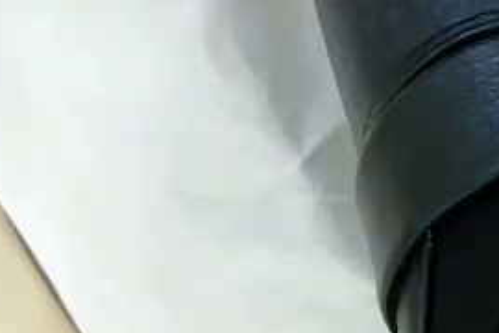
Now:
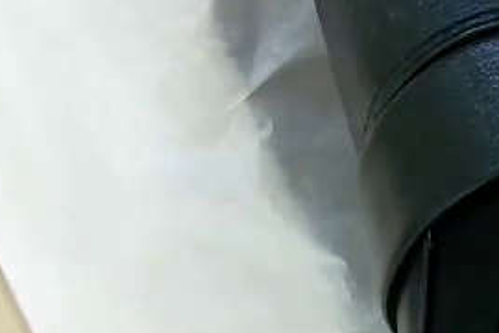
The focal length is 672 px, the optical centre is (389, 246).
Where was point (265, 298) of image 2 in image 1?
[322, 323]
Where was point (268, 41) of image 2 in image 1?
[316, 117]
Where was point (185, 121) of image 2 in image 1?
[247, 183]
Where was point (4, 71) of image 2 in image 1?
[71, 141]
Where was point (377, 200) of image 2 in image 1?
on the gripper
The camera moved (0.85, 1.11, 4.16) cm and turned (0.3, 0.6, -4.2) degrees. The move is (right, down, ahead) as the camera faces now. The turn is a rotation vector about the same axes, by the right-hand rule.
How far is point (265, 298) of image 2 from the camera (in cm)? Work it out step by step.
In image 1: (322, 323)
Lens distortion: small
Without the rotation = (322, 323) rotated by (-0.3, -0.6, 4.2) degrees = (309, 321)
Disparity in x = 309 - 265 = 44 px
Pixels from centre = 309 - 389 = -80 px
Depth = (focal length * move right - pixels from centre * move ahead) / disparity = (672 * 0.85 - (-80) * 4.16) / 44 = (571.2 - (-332.8)) / 44 = 904 / 44 = 20.5 cm
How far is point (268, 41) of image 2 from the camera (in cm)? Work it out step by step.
In image 1: (316, 117)
Lens distortion: too large to triangulate
Depth ≈ 16.1 cm
